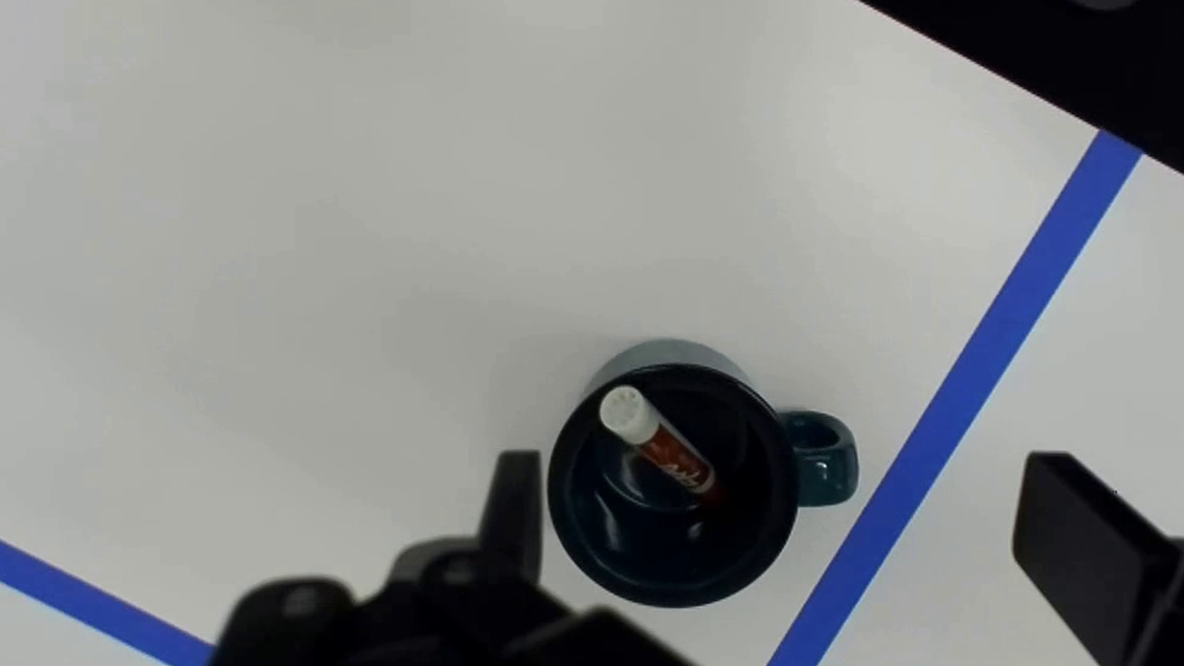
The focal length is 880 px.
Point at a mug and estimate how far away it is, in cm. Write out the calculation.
Position in the image: (670, 548)
Endpoints: (569, 418), (786, 540)
Size in pixels = √((786 - 569)² + (540 - 418)²) = 249 px
Actual size ≈ 10.5 cm
Depth = focal length × actual size / size in pixels = 880 × 10.5 / 249 = 37.1 cm
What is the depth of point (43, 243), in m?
0.446
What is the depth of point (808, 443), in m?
0.405
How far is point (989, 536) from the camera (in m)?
0.457
